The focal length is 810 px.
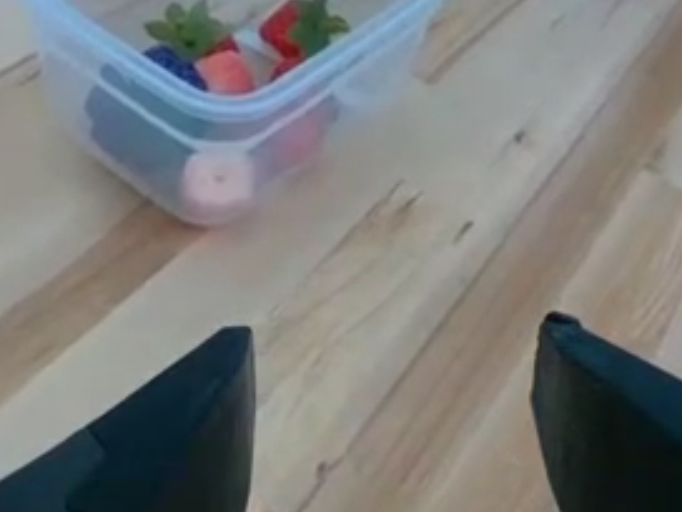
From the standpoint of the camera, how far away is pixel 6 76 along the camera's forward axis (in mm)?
360

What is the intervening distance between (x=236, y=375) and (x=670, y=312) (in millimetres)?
305

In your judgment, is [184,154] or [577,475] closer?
[577,475]

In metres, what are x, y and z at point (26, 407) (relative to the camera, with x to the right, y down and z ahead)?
(-0.104, 0.050, 0.266)

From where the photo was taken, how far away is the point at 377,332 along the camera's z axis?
0.315 metres

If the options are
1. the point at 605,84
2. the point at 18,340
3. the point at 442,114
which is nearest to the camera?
the point at 18,340

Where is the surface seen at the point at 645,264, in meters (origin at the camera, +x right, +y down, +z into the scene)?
(0.136, 0.004, 0.369)

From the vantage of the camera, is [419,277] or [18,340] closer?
[18,340]

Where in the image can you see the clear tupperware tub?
(231,21)

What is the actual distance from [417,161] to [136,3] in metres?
0.149

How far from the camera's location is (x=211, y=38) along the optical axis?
36.4cm

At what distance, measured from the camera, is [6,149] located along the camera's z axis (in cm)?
33.3

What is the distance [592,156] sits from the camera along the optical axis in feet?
1.346

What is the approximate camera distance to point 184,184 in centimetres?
29.7

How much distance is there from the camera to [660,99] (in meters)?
0.455

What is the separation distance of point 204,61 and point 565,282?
7.27 inches

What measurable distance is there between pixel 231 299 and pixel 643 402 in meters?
0.241

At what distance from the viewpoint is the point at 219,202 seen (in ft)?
1.004
